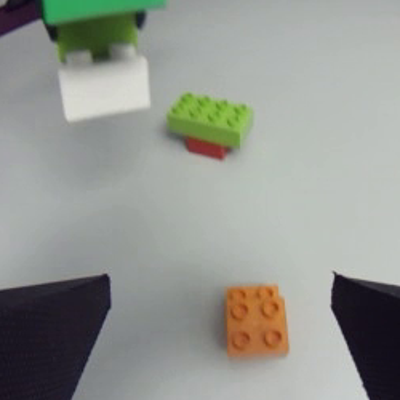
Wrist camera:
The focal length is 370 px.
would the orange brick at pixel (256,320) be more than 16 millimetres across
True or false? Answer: True
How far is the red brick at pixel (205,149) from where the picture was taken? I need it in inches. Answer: Roughly 12.0 inches from the viewpoint.
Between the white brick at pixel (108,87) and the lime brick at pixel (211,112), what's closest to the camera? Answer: Going with the white brick.
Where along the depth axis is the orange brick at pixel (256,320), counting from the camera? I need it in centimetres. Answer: I'd say 18.0 centimetres.
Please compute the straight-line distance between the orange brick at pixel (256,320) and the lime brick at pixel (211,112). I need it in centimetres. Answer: They're about 16.6 centimetres apart.
